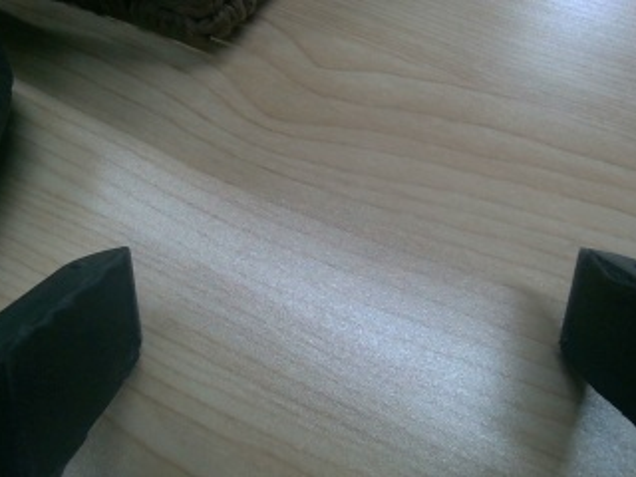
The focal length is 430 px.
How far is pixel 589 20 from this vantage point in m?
0.15

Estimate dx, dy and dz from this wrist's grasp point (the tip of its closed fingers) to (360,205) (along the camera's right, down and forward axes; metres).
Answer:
(0.004, -0.015, 0.002)

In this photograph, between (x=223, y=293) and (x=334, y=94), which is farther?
(x=334, y=94)

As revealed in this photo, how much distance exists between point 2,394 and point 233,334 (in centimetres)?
5.0

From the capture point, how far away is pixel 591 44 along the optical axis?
0.466ft

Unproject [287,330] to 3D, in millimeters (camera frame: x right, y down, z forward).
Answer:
(-7, 21, 99)

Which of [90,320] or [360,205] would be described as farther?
[360,205]

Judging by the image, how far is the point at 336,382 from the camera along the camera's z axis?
0.10 meters

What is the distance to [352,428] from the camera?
0.09m

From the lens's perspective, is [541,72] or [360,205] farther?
[541,72]

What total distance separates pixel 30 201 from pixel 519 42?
0.16 metres

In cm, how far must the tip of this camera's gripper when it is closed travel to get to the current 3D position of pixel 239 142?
4.6

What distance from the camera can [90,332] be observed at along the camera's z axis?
68mm

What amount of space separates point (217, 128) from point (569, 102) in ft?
0.35

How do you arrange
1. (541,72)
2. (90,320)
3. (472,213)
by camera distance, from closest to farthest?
(90,320) < (472,213) < (541,72)

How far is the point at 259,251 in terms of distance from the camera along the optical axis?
10.8 centimetres

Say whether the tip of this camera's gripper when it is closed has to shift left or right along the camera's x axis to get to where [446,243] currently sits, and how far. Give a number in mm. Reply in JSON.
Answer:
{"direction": "right", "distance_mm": 25}

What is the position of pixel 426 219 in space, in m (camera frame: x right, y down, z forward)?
(0.028, -0.005, 0.113)

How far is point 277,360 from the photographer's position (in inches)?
3.79

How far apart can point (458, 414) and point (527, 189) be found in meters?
0.06

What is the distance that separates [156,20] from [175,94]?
0.099 feet

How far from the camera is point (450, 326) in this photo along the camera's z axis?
0.331ft

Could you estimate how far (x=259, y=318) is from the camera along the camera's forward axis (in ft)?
0.33

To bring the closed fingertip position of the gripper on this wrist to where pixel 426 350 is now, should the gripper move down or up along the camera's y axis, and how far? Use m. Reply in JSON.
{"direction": "down", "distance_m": 0.019}

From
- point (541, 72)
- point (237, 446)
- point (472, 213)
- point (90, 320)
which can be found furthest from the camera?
point (541, 72)

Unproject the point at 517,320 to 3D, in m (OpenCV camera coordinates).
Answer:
(0.047, 0.019, 0.102)

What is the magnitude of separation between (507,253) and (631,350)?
0.04 meters
